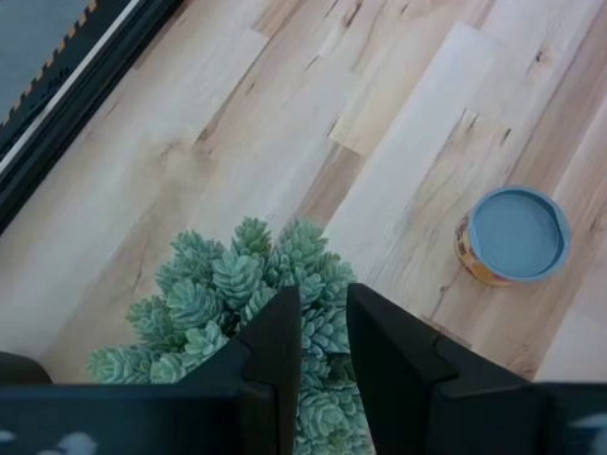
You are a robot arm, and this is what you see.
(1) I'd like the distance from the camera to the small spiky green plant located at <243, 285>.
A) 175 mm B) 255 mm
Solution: A) 175 mm
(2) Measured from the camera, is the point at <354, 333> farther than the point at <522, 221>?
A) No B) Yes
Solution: A) No
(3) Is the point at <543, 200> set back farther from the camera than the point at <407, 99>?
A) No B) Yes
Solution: A) No
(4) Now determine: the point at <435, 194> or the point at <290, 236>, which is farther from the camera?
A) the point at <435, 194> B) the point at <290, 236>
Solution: A) the point at <435, 194>
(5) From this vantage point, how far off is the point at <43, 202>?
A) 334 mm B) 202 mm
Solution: A) 334 mm
